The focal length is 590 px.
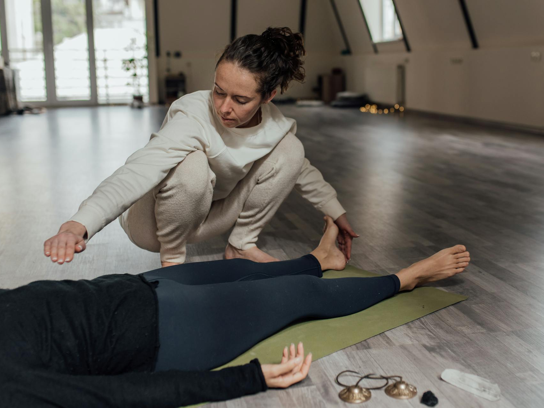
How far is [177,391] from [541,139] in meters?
4.83

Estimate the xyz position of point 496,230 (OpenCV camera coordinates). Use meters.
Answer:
(0.89, 0.11, 2.36)

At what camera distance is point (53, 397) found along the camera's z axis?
0.91 m

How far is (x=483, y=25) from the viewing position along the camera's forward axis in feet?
20.2

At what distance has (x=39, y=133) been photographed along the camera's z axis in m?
5.87

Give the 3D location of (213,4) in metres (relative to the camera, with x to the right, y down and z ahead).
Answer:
(-0.97, -3.31, 9.77)

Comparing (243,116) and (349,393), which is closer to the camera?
(349,393)

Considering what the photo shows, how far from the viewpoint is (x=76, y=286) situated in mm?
1084

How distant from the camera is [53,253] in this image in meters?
1.03

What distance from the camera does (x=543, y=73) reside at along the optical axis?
17.8 feet

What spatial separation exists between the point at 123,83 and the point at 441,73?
5.29m

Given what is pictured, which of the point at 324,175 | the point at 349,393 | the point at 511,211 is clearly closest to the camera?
the point at 349,393

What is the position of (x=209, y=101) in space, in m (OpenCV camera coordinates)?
(-0.18, -0.29, 1.69)

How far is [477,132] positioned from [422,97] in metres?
2.14

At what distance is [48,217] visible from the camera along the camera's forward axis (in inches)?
103

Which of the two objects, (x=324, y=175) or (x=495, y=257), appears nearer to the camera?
(x=495, y=257)

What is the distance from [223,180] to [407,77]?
692cm

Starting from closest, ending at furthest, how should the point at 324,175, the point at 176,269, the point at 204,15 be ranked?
the point at 176,269
the point at 324,175
the point at 204,15

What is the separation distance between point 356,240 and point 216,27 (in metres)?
8.47

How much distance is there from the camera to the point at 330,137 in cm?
545

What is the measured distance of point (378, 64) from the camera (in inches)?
348

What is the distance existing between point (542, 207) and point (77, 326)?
7.67 feet

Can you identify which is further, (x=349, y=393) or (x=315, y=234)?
(x=315, y=234)
